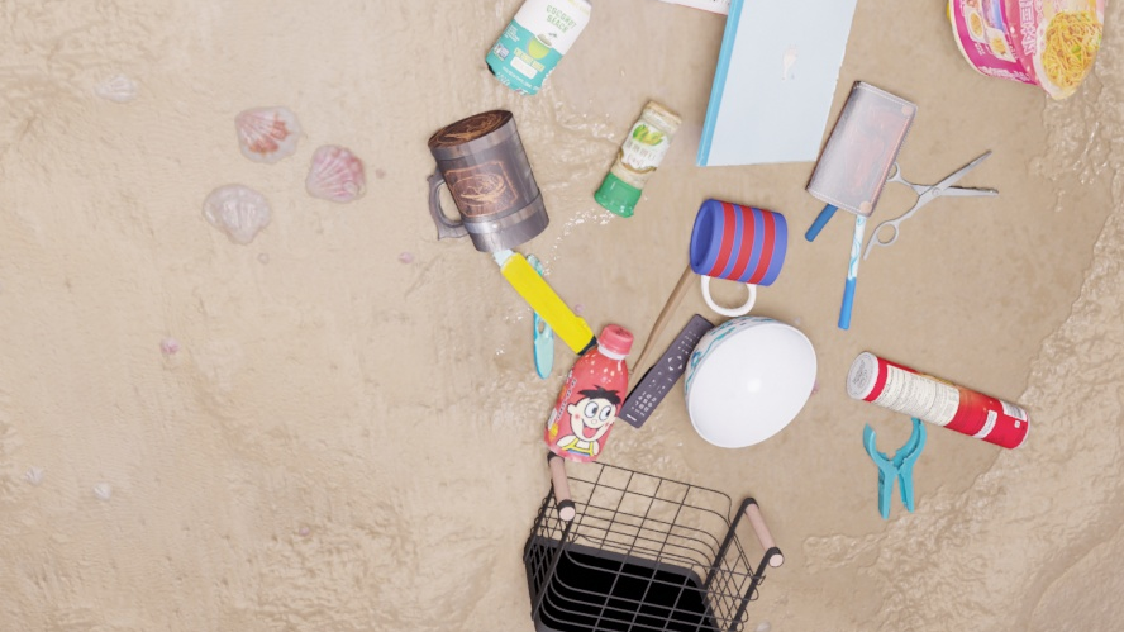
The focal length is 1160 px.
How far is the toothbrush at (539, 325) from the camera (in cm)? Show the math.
Edges: (538, 258), (546, 380)
True size across the line of sight: about 12.1 cm
Size in the image = sqrt((546 - 538)^2 + (380 - 258)^2) = 122 px
Depth = focal length * true size / size in the image = 1160 * 12.1 / 122 = 115.0 cm
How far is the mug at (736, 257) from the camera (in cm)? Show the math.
Edges: (729, 201), (729, 317)
True size across the line of sight: about 11.5 cm
Size in the image = 317 - 201 = 116 px
Depth = focal length * true size / size in the image = 1160 * 11.5 / 116 = 115.0 cm
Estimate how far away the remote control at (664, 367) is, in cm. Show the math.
Edges: (707, 319), (625, 422)
True size across the line of sight: about 13.6 cm
Size in the image = sqrt((707 - 625)^2 + (422 - 319)^2) = 132 px
Depth = focal length * true size / size in the image = 1160 * 13.6 / 132 = 119.5 cm
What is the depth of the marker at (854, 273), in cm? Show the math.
Edges: (862, 215), (843, 330)
True size across the line of sight: about 12.3 cm
Size in the image = sqrt((862 - 843)^2 + (330 - 215)^2) = 117 px
Depth = focal length * true size / size in the image = 1160 * 12.3 / 117 = 121.9 cm
